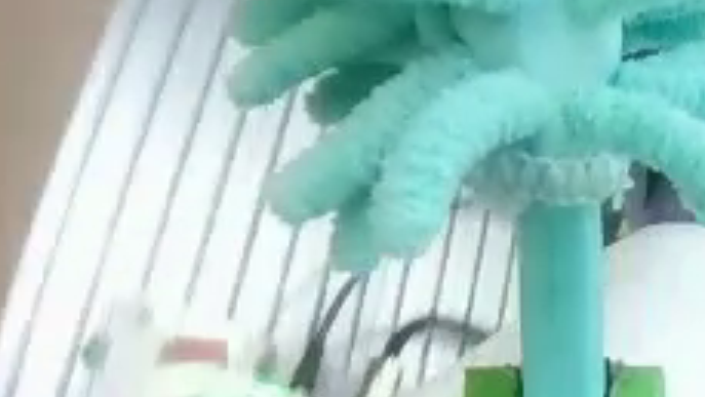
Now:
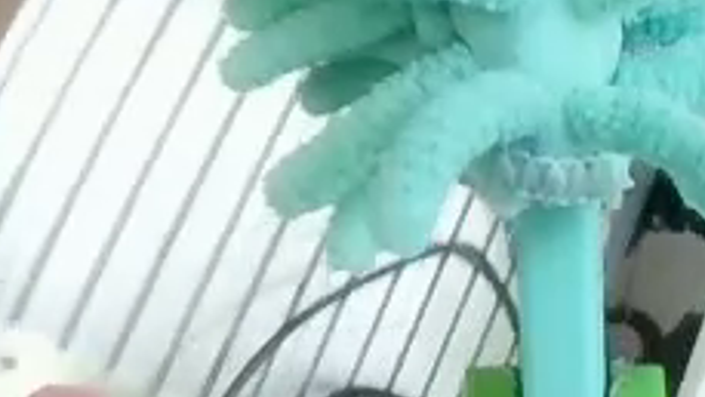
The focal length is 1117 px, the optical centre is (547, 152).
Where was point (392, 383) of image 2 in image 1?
[467, 320]
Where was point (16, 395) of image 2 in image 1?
[154, 348]
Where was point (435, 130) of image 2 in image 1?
moved
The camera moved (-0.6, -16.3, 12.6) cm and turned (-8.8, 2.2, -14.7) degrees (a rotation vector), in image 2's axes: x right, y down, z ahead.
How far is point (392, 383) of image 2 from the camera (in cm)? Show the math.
Match in image 1: (467, 320)
Lens distortion: small
Without the rotation = (467, 320) rotated by (8.8, -2.2, 14.7) degrees = (407, 118)
Disparity in y = 118 - 383 = -265 px
Pixels from centre = 118 - 152 = -34 px
Depth = (focal length · move down - pixels from centre · move ahead) / disparity = (1117 · (-16.3) - (-34) · 12.6) / (-265) = (-18207.1 - (-428.4)) / (-265) = -17778.7 / (-265) = 67.1 cm
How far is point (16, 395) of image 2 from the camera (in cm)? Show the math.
Match in image 1: (154, 348)
Lens distortion: too large to triangulate
Estimated depth ≈ 49.0 cm
